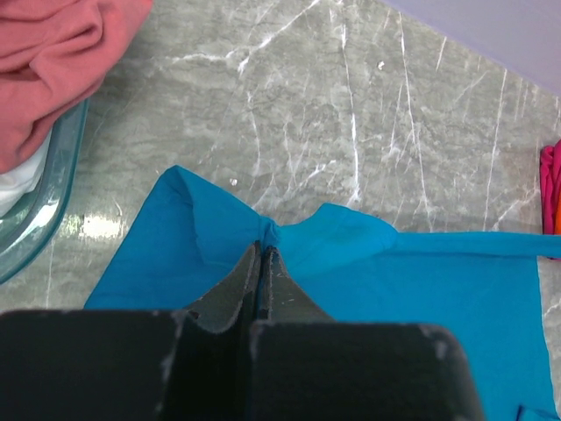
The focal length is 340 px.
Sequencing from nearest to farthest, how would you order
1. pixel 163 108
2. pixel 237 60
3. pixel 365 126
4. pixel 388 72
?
pixel 163 108, pixel 237 60, pixel 365 126, pixel 388 72

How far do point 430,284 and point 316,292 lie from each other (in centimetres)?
16.8

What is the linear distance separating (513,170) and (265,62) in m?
0.440

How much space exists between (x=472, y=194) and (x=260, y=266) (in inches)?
18.31

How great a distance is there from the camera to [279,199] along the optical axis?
0.343m

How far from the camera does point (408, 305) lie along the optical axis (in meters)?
0.399

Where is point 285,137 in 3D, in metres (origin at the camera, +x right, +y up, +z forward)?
(0.006, 0.078, 0.354)

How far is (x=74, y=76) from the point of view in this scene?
182mm

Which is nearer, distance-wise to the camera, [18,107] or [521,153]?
[18,107]

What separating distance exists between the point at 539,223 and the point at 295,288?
0.629m

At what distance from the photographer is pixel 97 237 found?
266 millimetres

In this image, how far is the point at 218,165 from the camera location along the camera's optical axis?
31.8 centimetres

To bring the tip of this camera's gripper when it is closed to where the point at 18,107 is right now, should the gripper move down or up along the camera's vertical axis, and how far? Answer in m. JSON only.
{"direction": "up", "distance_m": 0.072}

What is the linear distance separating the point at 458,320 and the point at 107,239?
42.0cm

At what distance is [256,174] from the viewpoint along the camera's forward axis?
1.097ft

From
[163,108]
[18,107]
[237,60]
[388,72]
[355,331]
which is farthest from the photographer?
[388,72]

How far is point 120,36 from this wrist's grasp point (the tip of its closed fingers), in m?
0.157

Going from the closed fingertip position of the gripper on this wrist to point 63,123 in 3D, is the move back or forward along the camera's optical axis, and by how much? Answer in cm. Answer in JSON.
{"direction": "forward", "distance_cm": 4.2}

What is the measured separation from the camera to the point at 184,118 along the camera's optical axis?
0.308 m

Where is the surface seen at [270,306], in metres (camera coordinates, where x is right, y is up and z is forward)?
(-0.002, -0.022, 0.082)

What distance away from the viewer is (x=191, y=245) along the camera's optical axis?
28.4cm

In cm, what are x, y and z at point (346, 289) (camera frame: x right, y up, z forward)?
(7.1, -8.1, 35.9)

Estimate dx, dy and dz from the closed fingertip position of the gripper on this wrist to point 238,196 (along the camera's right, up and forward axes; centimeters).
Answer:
(-3.2, 3.3, 17.5)

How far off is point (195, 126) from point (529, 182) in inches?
21.57

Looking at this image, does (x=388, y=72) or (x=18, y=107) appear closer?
(x=18, y=107)

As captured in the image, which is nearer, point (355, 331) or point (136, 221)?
point (355, 331)

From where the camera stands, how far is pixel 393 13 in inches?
17.72
